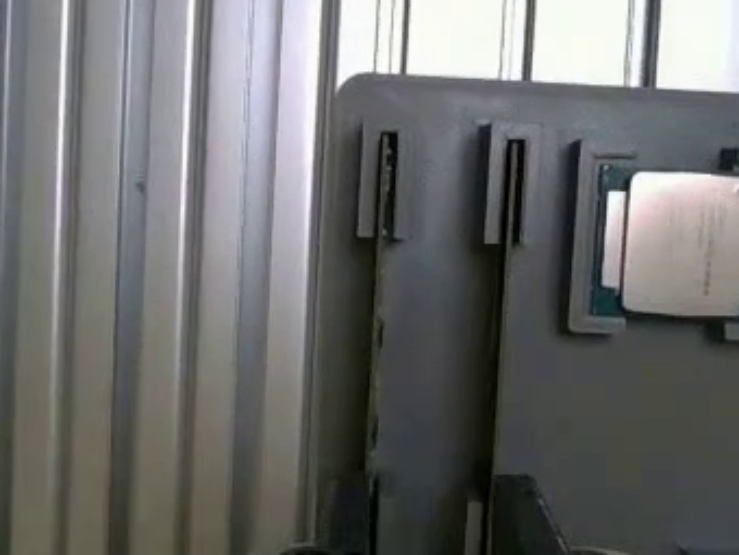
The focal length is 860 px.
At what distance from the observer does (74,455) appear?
0.921 ft

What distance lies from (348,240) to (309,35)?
67 mm

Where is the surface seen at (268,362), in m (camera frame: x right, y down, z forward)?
(-0.033, 0.027, 0.279)

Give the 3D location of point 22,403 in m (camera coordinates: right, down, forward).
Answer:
(-0.114, 0.041, 0.279)

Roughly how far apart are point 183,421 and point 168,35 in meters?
0.125

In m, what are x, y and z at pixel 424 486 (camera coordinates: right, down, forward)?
(0.017, 0.066, 0.273)

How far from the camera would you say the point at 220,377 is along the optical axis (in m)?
0.280

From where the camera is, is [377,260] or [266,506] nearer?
[377,260]

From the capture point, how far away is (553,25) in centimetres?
27.1

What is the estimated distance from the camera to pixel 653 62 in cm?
27.2

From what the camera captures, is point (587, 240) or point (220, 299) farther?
point (220, 299)

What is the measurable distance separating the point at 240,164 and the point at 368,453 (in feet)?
0.330

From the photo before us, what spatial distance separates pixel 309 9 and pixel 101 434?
153mm

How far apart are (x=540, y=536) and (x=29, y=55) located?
22.7 centimetres

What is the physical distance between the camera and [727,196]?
0.829 feet

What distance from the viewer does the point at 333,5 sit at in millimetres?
272

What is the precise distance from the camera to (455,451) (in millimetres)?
272

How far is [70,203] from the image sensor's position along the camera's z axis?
10.90 inches

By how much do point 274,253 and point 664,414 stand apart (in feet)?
0.439

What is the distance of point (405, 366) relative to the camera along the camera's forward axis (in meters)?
0.271
